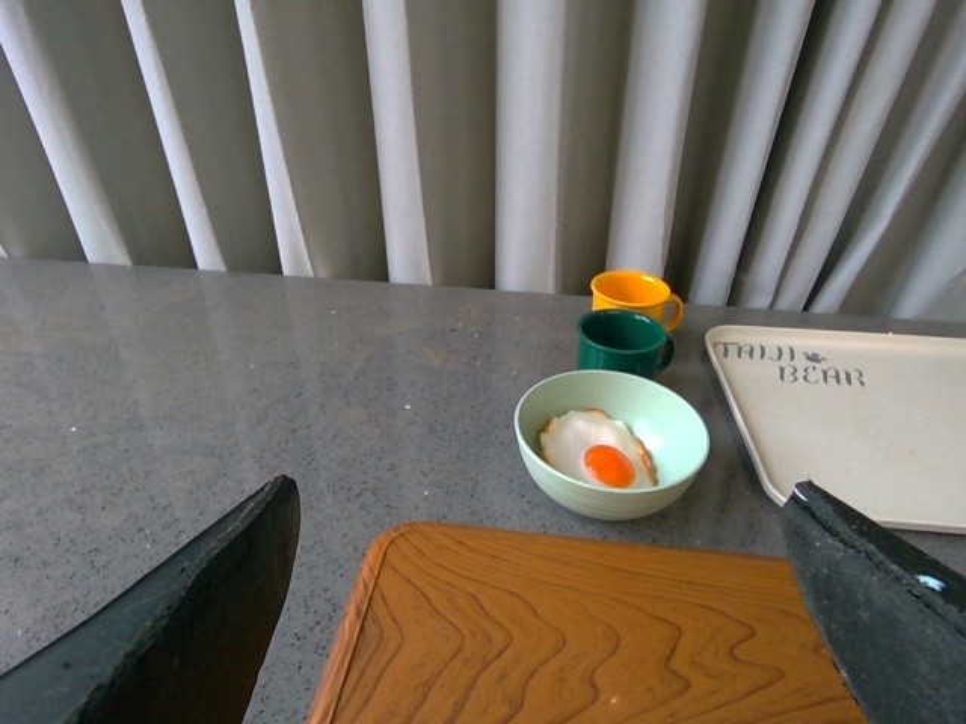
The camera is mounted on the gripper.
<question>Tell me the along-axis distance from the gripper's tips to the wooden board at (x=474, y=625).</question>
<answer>around 13.3 cm</answer>
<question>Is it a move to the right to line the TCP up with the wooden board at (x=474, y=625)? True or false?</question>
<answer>false</answer>
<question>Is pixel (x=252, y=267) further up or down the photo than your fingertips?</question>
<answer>up</answer>
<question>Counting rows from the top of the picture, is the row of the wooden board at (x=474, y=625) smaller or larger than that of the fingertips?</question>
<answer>larger</answer>
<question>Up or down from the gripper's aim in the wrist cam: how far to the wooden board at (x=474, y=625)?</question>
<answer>20.9 cm down</answer>
